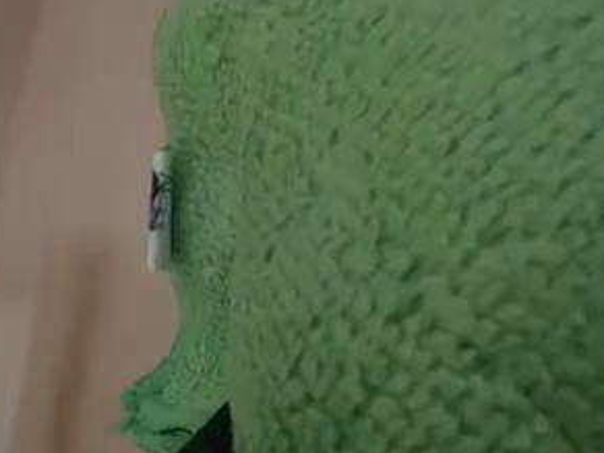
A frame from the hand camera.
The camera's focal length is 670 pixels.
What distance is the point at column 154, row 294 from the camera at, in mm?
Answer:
Around 226 millimeters
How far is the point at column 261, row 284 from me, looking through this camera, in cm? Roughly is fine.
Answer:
Around 7 centimeters
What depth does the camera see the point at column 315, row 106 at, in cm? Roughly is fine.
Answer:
Around 7 centimeters
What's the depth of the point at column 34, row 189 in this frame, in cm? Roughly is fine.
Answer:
Around 23 centimeters
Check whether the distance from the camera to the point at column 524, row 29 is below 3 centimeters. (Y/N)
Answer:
N
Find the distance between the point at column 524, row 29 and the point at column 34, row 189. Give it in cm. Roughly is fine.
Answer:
Around 20 centimeters
